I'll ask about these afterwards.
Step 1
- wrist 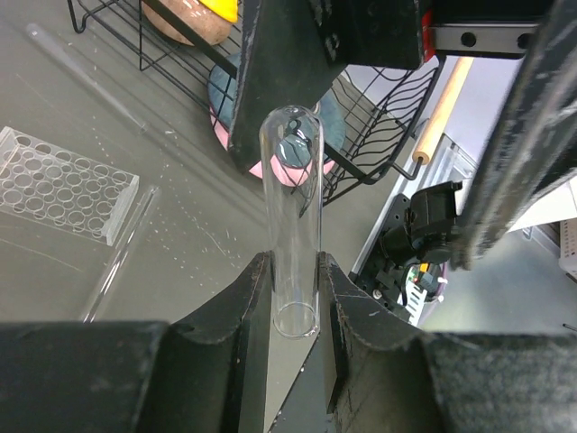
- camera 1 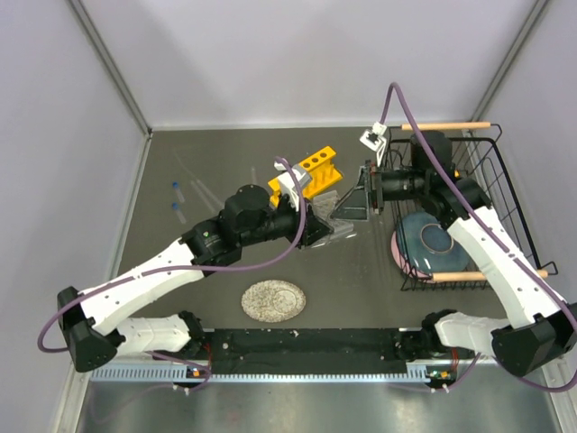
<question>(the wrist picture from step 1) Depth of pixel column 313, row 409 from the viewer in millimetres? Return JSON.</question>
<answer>{"value_mm": 411}</answer>
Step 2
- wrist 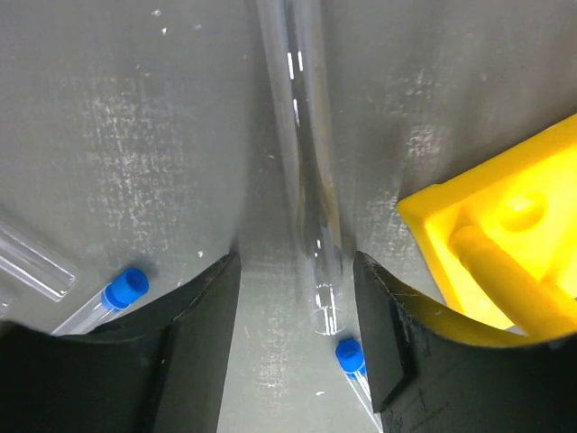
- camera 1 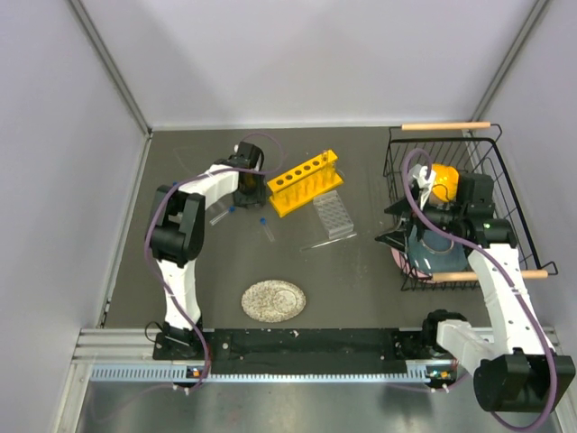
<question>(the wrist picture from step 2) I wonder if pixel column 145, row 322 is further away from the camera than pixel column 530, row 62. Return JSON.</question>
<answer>{"value": false}</answer>
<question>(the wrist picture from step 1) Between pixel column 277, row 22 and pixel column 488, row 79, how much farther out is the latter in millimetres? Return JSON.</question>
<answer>{"value_mm": 457}</answer>
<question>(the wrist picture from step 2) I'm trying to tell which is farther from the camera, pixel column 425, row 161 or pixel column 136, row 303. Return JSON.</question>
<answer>{"value": "pixel column 136, row 303"}</answer>
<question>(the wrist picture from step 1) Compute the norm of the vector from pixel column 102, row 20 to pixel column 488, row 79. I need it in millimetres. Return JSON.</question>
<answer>{"value_mm": 598}</answer>
